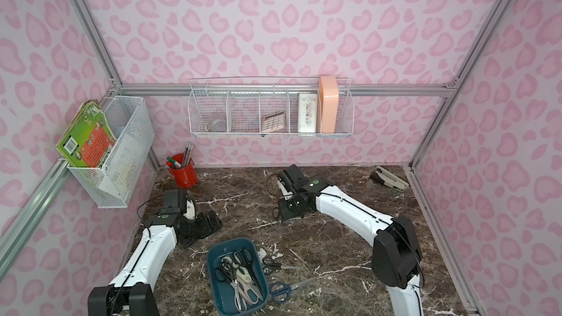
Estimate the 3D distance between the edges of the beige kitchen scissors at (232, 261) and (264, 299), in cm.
15.9
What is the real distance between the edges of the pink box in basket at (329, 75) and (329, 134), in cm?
18.7
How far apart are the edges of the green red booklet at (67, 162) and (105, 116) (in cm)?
18.1
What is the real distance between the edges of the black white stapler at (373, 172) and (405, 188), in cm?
14.5
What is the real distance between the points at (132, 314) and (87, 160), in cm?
50.3
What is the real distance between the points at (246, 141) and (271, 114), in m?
0.20
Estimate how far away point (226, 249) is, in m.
0.96
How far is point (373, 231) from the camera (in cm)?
54.9
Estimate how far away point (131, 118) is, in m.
0.83
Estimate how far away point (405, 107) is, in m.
1.05
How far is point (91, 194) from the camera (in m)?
0.77
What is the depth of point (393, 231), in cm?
58.1
